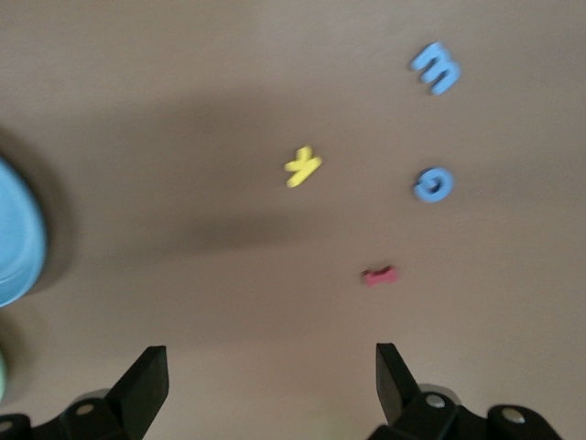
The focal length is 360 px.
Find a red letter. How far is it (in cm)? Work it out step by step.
Position in the image: (377, 275)
Opposite edges: (362, 279), (396, 272)
Size in pixels = √((396 − 362)² + (279 − 272)²) = 35 px
Real size ≈ 3.6 cm
Distance = focal length × real size / size in pixels = 360 × 3.6 / 35 = 37.0 cm
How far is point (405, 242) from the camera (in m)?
0.359
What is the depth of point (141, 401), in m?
0.123
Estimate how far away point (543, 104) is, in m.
0.305
